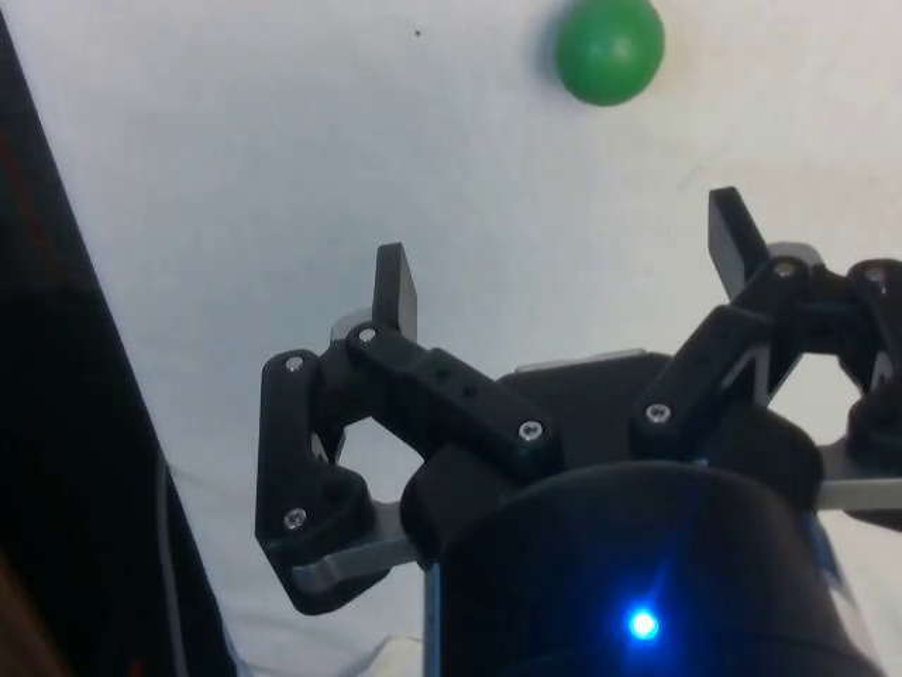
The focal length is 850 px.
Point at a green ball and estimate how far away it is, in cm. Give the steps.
Pixel: (609, 50)
Edges: (555, 52), (663, 52)
Apparent size = 663 - 555 = 108 px
True size ≈ 4.1 cm
Distance = focal length · true size / apparent size = 850 · 4.1 / 108 = 32.3 cm
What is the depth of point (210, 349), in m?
0.503
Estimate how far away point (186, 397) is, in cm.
53.1
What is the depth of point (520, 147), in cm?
39.9
